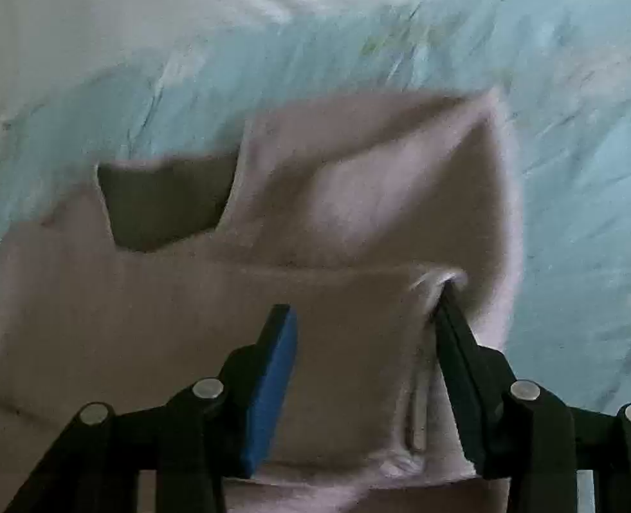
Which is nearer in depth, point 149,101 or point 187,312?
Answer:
Point 187,312
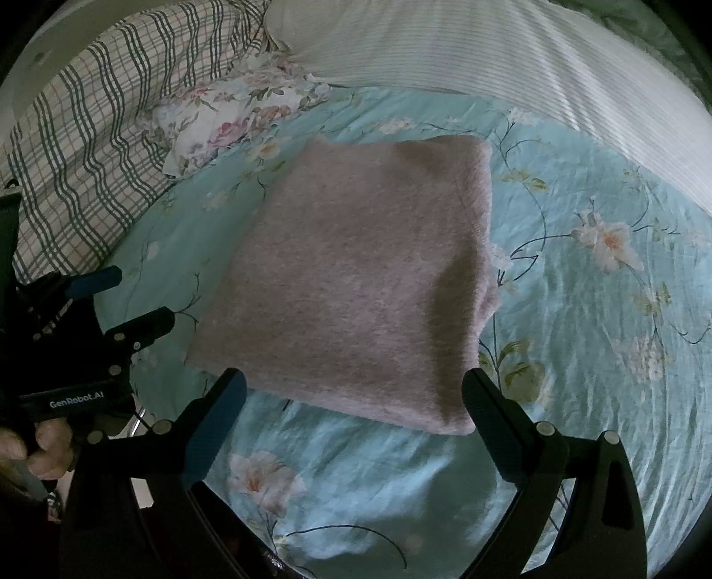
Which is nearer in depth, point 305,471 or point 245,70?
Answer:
Point 305,471
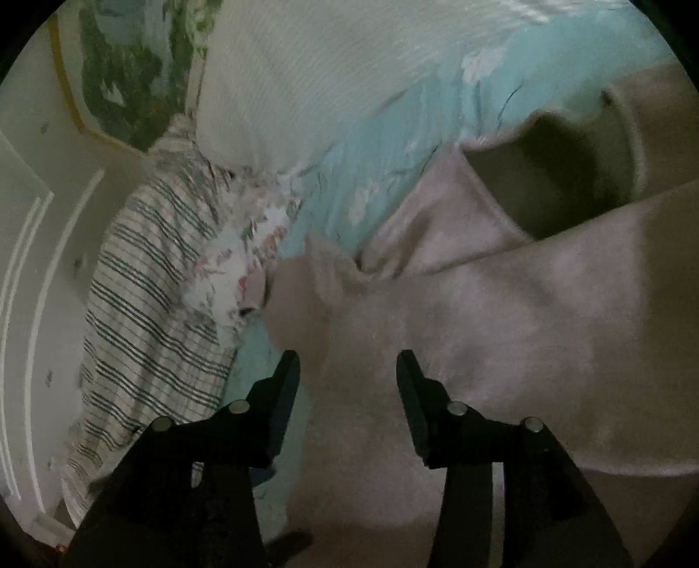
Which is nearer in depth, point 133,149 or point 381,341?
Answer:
Point 381,341
